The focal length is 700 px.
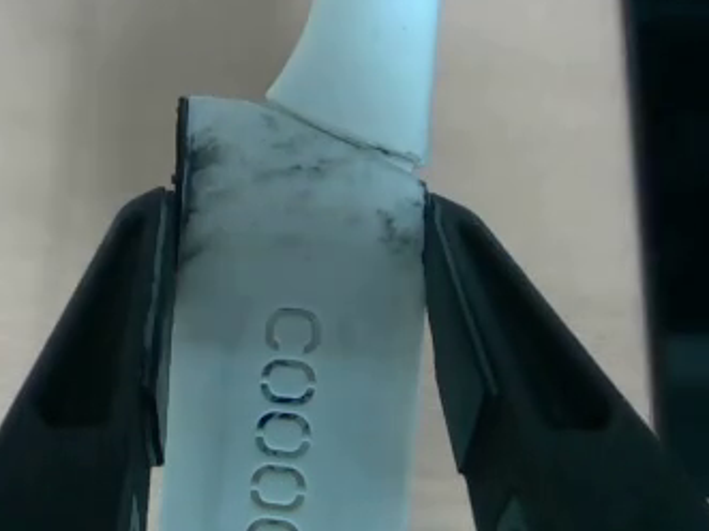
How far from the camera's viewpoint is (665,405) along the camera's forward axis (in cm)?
28.4

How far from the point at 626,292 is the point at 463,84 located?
10.2 cm

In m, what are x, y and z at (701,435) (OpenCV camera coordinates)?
(0.125, 0.062, 0.284)

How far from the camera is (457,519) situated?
0.848 ft

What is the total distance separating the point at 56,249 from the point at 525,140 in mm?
191

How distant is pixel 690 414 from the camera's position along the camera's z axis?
11.19 inches

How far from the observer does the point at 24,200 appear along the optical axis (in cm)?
25.9

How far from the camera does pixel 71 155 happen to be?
0.258 meters

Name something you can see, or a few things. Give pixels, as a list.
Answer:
- white handle (378, 20)
- speckled blade (303, 388)

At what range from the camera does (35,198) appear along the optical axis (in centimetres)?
25.9

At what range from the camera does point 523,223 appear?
290mm

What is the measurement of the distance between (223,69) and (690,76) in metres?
0.184

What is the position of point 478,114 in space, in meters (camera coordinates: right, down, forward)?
(0.048, -0.061, 0.292)

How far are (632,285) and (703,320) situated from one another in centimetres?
2.7

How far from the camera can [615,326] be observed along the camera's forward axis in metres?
0.287
